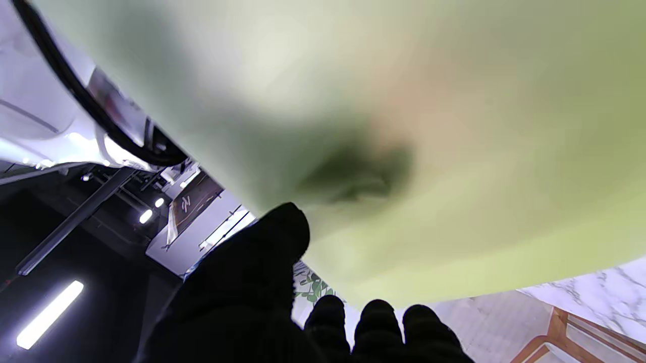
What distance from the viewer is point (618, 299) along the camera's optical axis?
0.854 ft

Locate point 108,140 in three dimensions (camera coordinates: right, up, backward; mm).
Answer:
(-116, 29, -153)

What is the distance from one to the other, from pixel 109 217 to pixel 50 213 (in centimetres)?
70.5

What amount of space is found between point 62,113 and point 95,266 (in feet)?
15.26

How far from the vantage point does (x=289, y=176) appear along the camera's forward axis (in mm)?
142

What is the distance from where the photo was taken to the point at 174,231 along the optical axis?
288.4 centimetres

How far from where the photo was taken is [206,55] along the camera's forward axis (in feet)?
0.35

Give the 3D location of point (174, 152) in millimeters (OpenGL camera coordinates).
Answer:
(-86, 24, -167)

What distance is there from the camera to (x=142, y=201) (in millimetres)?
4514

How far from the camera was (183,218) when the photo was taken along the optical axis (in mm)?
2941

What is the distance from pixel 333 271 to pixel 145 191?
5.18m

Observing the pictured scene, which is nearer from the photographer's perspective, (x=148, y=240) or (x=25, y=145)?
(x=25, y=145)

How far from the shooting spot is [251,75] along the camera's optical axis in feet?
0.36

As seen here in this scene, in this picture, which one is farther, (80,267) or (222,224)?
(80,267)

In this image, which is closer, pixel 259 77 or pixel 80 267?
pixel 259 77

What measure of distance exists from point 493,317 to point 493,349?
0.186 feet

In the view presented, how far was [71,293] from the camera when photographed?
2.55m

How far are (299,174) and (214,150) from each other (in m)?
0.04

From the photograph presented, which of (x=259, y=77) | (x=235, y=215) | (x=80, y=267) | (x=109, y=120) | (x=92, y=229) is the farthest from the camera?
(x=92, y=229)

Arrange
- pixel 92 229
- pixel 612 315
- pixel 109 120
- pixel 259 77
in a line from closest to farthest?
1. pixel 259 77
2. pixel 109 120
3. pixel 612 315
4. pixel 92 229

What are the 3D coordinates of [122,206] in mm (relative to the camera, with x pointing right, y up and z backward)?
(-3196, -223, -4512)

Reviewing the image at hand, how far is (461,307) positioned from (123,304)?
164.90 inches

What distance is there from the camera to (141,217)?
4.46 metres
